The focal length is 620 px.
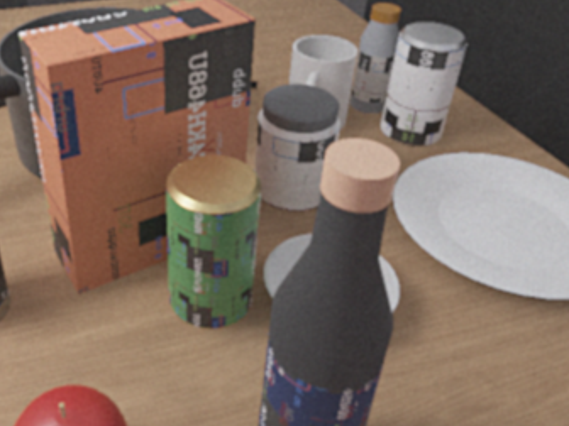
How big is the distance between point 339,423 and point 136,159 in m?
0.23

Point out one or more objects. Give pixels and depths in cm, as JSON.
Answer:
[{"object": "plate", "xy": [513, 225], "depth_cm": 61.0}]

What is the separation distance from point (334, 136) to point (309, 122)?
0.114 feet

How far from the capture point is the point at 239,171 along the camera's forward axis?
43.4cm

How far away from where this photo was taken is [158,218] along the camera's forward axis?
1.627 feet

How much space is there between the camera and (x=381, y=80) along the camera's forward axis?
731 mm

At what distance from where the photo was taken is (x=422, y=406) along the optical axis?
0.45 meters

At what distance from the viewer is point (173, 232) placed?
430 mm

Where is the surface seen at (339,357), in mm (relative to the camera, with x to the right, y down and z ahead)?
(24, 66, 300)

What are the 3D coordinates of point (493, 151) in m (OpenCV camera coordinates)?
(0.226, -0.070, 0.715)

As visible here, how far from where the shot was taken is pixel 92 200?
44.3 cm

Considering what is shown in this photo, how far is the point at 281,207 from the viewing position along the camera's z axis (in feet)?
1.94

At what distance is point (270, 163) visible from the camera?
1.860ft

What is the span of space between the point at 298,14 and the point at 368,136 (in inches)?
14.47

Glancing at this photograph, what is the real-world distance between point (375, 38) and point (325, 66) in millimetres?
84
